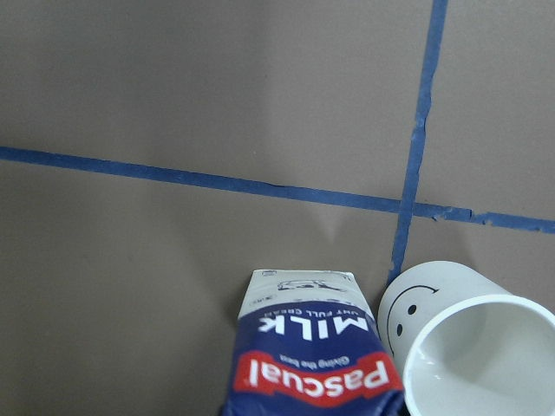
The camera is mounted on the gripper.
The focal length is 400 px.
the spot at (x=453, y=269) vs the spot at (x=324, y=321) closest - the spot at (x=324, y=321)
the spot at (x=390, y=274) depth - 300mm
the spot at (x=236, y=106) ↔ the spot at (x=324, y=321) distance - 160mm
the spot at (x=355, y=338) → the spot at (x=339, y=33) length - 199mm
